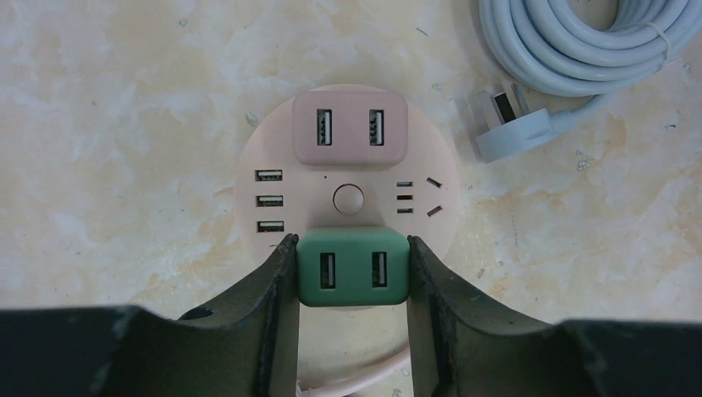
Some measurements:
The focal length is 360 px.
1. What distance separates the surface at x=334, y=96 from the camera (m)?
0.121
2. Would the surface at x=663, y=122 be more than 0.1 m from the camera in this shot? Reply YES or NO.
YES
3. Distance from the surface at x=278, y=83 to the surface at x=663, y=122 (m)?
0.223
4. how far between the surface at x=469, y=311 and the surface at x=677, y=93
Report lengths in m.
0.226
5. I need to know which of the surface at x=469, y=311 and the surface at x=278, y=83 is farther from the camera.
surface at x=278, y=83
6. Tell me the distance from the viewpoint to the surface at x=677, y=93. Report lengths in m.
0.206
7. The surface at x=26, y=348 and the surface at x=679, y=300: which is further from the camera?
surface at x=679, y=300
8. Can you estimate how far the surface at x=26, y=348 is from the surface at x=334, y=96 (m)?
0.104
